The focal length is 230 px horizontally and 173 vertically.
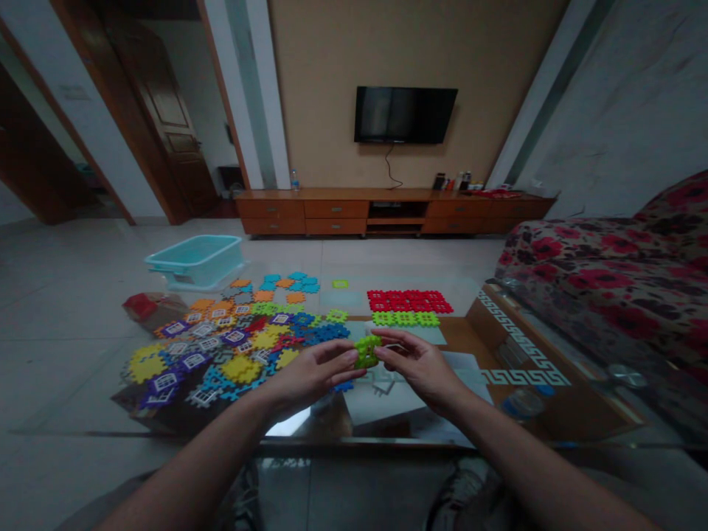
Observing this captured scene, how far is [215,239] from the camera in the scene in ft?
2.37

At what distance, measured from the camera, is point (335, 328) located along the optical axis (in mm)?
546

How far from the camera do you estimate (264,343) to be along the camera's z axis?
49.5 centimetres

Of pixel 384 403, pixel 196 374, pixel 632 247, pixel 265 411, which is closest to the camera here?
pixel 265 411

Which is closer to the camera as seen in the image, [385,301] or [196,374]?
[196,374]

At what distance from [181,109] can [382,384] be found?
11.221 ft

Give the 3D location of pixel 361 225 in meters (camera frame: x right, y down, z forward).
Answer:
(0.062, -0.448, 1.948)

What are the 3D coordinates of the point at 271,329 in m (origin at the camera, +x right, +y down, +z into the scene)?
(-0.196, 0.199, 0.531)

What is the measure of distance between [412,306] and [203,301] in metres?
0.59

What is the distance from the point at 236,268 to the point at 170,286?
19.8cm

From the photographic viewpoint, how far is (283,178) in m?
1.94

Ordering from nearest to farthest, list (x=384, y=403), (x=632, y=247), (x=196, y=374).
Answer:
(x=196, y=374) < (x=384, y=403) < (x=632, y=247)

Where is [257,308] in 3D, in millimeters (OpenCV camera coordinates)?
(-259, 152, 601)

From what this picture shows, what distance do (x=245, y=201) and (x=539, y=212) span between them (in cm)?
236.7

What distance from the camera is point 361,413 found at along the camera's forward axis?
0.56 metres

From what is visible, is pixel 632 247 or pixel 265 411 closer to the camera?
pixel 265 411

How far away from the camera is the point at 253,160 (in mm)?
1829

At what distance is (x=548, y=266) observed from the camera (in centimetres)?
102.6

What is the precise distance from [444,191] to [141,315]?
2.53 metres

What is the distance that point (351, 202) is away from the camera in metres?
1.81

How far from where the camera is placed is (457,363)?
781 millimetres

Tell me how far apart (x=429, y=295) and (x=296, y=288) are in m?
0.40
